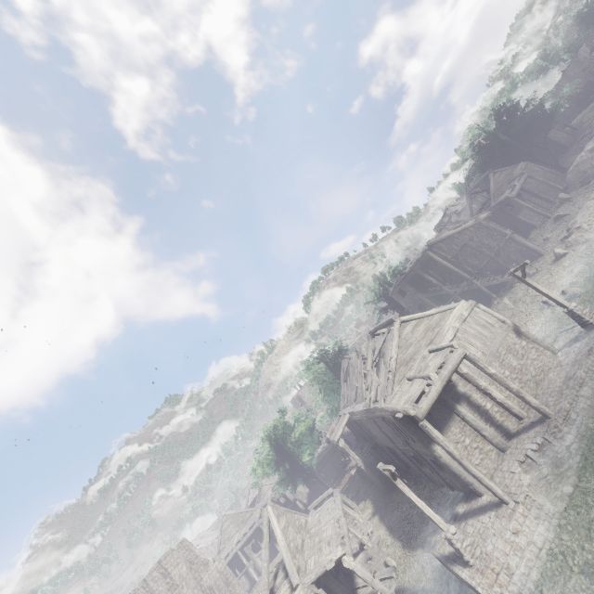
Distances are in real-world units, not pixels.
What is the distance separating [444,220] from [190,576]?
8421 centimetres

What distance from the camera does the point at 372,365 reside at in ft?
67.3

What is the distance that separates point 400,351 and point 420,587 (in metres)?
12.1

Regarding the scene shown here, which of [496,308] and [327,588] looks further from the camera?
[496,308]

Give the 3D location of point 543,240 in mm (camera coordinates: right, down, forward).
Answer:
(25059, -5710, 30203)

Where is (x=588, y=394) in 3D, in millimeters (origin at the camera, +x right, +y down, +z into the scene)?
(13905, 4665, 14148)

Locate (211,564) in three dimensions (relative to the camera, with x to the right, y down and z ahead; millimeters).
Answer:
(-8776, 27371, 30359)

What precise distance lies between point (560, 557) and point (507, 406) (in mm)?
6791

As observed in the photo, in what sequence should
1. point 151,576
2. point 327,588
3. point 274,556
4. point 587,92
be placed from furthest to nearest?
point 587,92 → point 274,556 → point 151,576 → point 327,588

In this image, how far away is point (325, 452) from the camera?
41438 mm

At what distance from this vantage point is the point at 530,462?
550 inches

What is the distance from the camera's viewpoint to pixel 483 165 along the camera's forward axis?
45.7 metres

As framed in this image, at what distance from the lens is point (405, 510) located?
816 inches

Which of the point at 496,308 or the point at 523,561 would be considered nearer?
the point at 523,561

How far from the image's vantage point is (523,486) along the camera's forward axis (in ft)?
41.2

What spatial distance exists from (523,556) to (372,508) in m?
13.6

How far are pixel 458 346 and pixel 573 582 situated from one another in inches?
360

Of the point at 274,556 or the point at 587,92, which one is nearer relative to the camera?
the point at 274,556

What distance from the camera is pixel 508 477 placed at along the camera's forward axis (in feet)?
45.7

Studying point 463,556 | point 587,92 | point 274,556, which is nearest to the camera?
point 463,556

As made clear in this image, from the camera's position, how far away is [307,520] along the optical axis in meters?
21.8

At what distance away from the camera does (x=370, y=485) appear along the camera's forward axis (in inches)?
1017

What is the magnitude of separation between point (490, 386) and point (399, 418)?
6.44m
